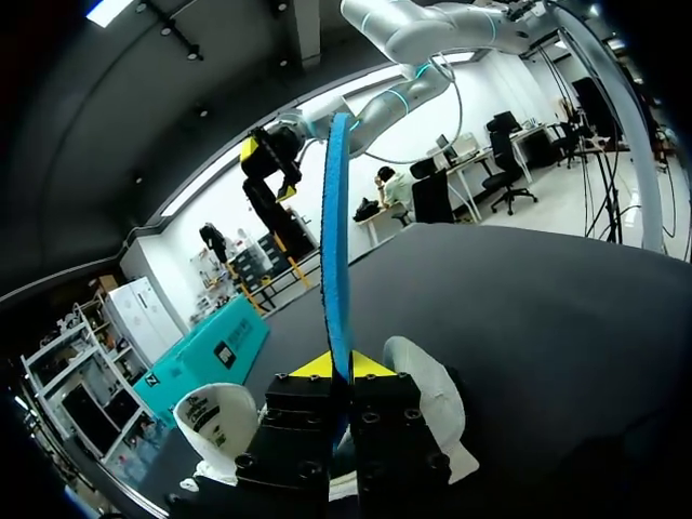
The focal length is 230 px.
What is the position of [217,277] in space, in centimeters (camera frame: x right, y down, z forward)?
(-197.7, 18.9, 320.1)

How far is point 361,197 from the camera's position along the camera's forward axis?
300.4 centimetres

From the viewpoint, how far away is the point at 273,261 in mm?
2813

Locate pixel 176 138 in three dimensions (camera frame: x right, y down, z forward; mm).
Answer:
(-2491, -1884, 2329)

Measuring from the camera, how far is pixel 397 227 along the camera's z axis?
9.539 feet

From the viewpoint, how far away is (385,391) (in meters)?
0.074

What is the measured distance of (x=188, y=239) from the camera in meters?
3.102

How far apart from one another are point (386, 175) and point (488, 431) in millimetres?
2495

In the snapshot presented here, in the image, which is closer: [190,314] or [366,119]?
[366,119]

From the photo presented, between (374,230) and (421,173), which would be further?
(374,230)

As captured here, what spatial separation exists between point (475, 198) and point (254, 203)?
319.2 centimetres

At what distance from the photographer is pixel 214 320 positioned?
49.4 centimetres

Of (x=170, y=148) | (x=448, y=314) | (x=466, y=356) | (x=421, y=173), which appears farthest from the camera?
(x=170, y=148)

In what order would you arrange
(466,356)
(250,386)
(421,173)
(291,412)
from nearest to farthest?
(291,412), (466,356), (250,386), (421,173)

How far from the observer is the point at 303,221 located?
9.859ft

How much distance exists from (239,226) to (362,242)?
5.979 ft

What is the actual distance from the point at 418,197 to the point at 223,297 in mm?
2963

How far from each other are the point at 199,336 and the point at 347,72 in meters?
3.554

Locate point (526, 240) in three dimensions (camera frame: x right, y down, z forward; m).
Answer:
(0.325, -0.044, 0.311)

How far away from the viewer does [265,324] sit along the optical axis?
72.7cm

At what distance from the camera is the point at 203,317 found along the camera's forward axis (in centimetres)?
294.4

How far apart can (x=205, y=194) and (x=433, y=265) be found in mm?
3634

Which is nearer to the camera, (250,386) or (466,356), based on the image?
(466,356)
